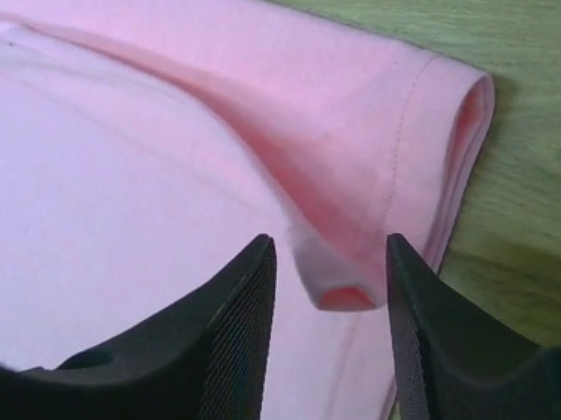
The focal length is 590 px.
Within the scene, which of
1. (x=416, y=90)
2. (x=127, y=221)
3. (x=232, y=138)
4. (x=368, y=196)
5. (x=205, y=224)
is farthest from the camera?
(x=127, y=221)

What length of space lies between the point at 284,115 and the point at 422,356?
13.4cm

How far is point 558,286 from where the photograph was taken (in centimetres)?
16.0

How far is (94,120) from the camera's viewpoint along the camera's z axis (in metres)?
0.263

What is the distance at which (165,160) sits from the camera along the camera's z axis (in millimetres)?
241

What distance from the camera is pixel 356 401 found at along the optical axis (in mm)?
200

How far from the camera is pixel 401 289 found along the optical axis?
4.28 inches

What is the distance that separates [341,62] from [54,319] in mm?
188

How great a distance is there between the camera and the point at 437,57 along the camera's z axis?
162 mm

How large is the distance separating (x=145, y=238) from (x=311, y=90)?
0.100 m

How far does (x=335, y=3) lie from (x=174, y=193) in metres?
0.098

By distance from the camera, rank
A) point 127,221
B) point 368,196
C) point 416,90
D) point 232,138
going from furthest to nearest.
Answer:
point 127,221, point 232,138, point 368,196, point 416,90

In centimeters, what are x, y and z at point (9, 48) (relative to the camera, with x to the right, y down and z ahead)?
(-12.4, -7.5, 28.3)

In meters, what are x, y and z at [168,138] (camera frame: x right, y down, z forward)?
(-0.042, -0.028, 0.232)

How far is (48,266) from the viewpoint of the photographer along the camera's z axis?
0.289 metres

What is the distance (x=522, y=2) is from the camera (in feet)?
0.521

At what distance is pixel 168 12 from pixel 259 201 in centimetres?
8.4

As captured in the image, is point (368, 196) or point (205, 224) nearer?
point (368, 196)

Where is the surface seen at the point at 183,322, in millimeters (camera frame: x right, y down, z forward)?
(-15, 17, 95)

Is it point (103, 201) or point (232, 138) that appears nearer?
point (232, 138)

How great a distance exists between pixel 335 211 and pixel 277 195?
0.021 meters

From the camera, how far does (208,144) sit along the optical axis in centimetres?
21.9

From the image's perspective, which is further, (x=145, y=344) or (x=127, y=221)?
(x=127, y=221)
